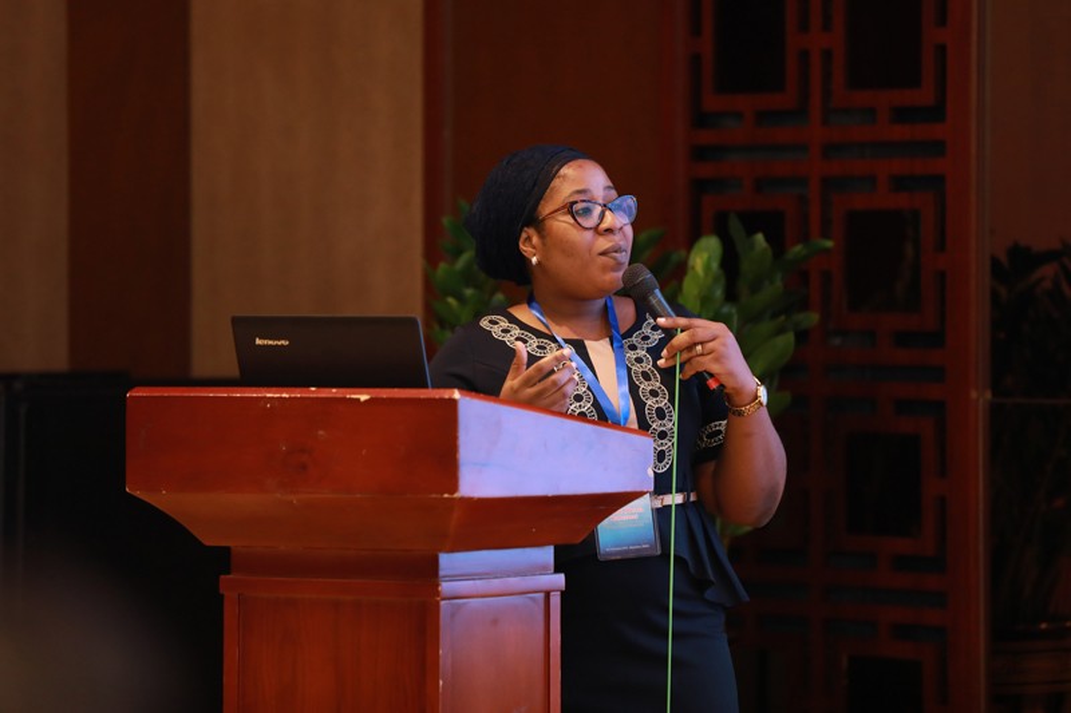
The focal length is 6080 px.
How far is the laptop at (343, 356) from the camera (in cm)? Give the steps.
Endpoints: (235, 351), (425, 351)
Real span ≈ 25.5 cm
Apparent span = 425 - 235 = 190 px
Distance = focal length × real span / apparent span = 6080 × 25.5 / 190 = 816.0 cm
